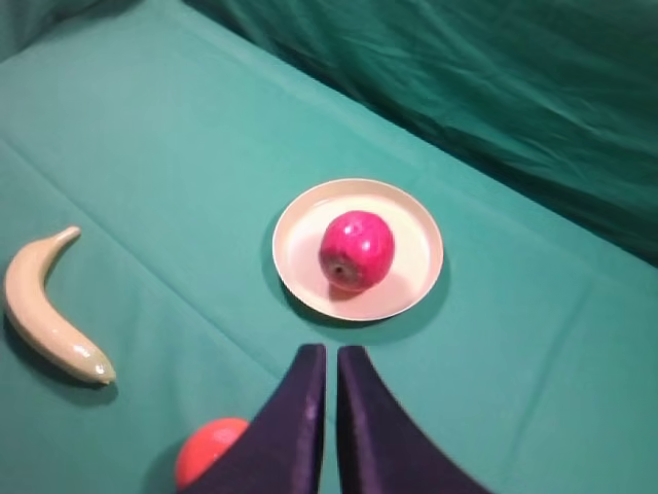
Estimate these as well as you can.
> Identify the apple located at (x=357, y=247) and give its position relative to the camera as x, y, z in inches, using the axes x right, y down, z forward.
[1.1, 0.3, 18.8]
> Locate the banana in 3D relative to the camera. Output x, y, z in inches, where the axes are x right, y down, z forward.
[-10.4, 3.2, 18.7]
